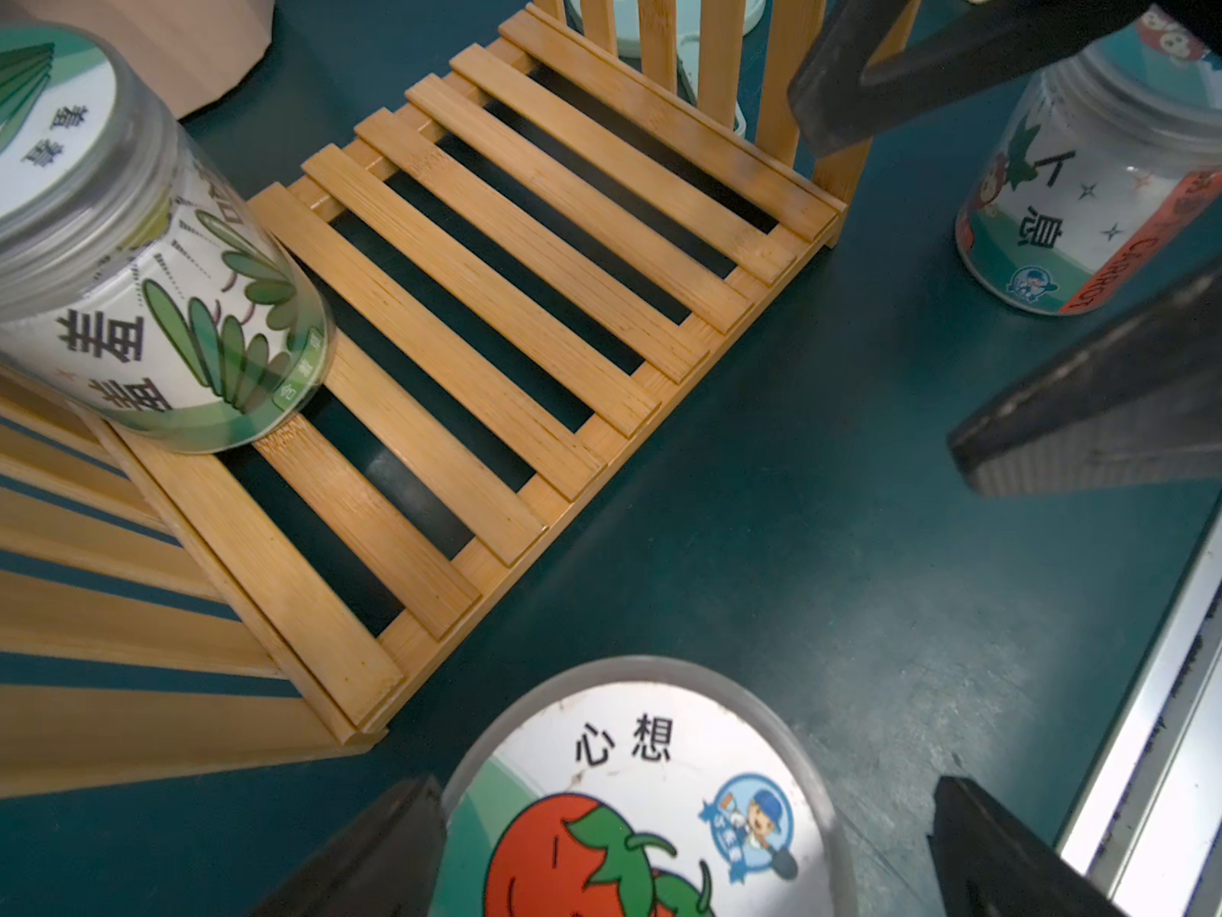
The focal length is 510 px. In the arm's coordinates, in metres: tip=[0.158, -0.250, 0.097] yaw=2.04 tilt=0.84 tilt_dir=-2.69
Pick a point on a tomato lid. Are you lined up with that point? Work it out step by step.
Tomato lid: at (638, 801)
Where the gripper would land if lowered straight down: (686, 791)
Offset right in the picture ≈ -0.009 m
Offset up in the picture ≈ -0.001 m
Picture right, in the arm's axes = (cos(yaw), sin(yaw)) = (cos(2.04), sin(2.04)) = (-0.452, 0.892)
Picture up, in the arm's axes = (-sin(yaw), cos(yaw)) = (-0.892, -0.452)
Move = offset right × picture right + offset up × picture up = -0.009 × (-0.452, 0.892) + (-0.001) × (-0.892, -0.452) = (0.005, -0.008) m
Goal = tip + move = (0.158, -0.250) + (0.005, -0.008) = (0.163, -0.258) m
Length of the move = √(0.005² + (-0.008)²) = 0.009 m
Lined up (within 0.02 m)? 0.009 < 0.02, so yes
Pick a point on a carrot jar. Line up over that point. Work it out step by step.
Carrot jar: at (1091, 189)
Where the gripper would land if lowered straight down: (686, 791)
Offset right in the picture ≈ 0.144 m
Offset up in the picture ≈ 0.174 m
Picture right, in the arm's axes = (cos(yaw), sin(yaw)) = (cos(2.04), sin(2.04)) = (-0.452, 0.892)
Picture up, in the arm's axes = (-sin(yaw), cos(yaw)) = (-0.892, -0.452)
Move = offset right × picture right + offset up × picture up = 0.144 × (-0.452, 0.892) + 0.174 × (-0.892, -0.452) = (-0.220, 0.050) m
Goal = tip + move = (0.158, -0.250) + (-0.220, 0.050) = (-0.062, -0.200) m
Length of the move = √((-0.220)² + 0.050²) = 0.226 m
Already lined up (within 0.02 m)? 0.226 ≥ 0.02, so no
